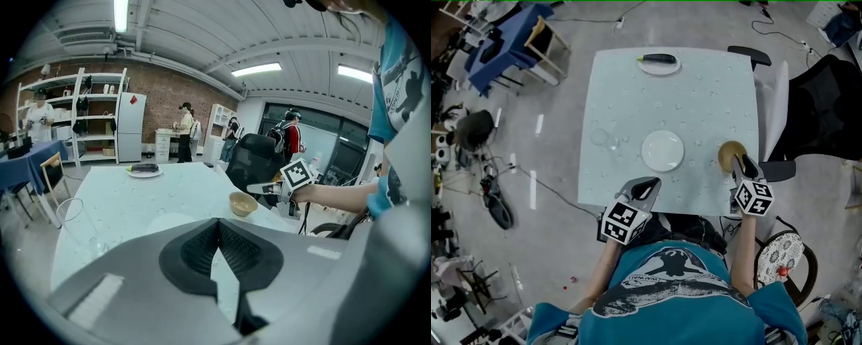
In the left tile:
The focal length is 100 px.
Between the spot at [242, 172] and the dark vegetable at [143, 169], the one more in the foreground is the dark vegetable at [143, 169].
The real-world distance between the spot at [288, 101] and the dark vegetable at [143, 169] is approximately 4.01 m.
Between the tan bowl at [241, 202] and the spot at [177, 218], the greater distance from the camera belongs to the tan bowl at [241, 202].
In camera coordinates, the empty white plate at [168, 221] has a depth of 0.26 m.
